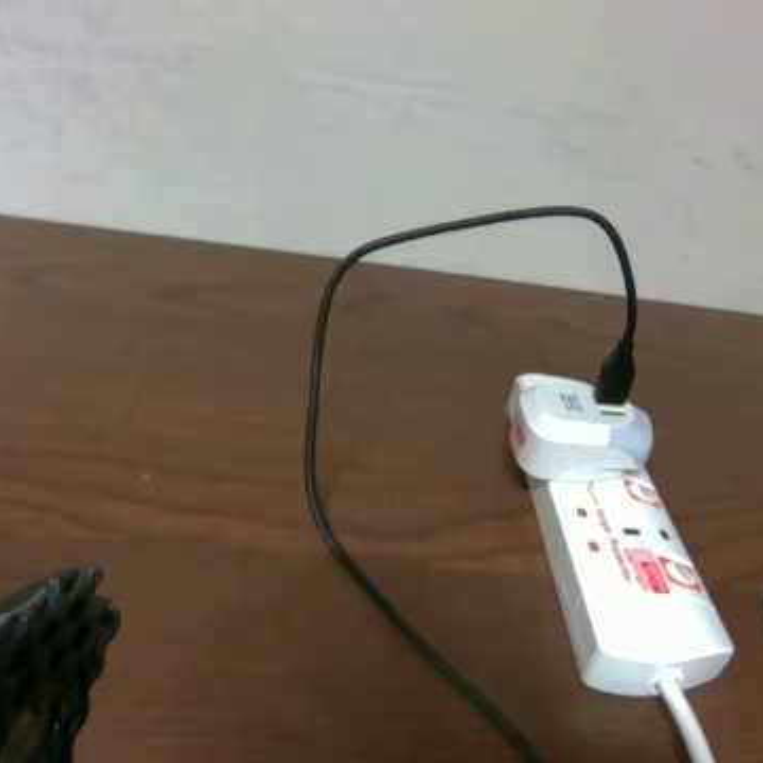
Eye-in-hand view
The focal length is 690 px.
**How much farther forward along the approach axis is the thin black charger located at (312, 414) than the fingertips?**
10.9 inches.

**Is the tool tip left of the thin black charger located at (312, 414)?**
No.

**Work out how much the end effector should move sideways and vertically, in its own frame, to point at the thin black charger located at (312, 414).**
Left by 2.7 inches / down by 4.4 inches.

